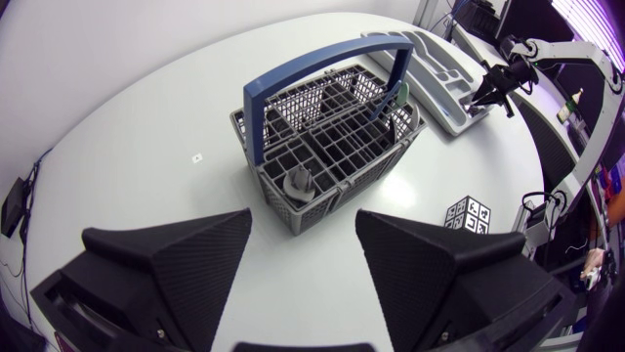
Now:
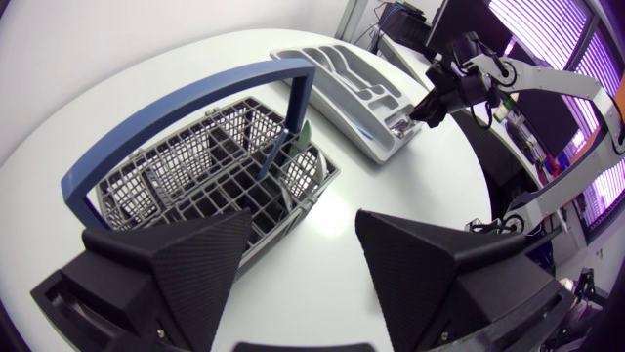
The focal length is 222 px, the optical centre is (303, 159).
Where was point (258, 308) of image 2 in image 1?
[347, 237]
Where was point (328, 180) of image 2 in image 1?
[420, 128]
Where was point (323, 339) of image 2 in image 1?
hidden
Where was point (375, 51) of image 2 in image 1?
[449, 39]
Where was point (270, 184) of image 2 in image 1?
[378, 125]
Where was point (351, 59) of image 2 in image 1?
[429, 44]
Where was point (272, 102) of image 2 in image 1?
hidden
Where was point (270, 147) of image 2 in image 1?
[377, 100]
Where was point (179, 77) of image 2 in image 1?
[279, 49]
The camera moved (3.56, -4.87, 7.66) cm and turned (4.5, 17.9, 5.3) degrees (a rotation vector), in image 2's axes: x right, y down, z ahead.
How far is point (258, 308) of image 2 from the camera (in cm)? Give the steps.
In image 1: (347, 237)
Lens distortion: too large to triangulate
Depth by eye ≈ 22.4 cm
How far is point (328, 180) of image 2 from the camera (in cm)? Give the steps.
In image 1: (420, 128)
Lens distortion: too large to triangulate
Depth by eye ≈ 21.9 cm
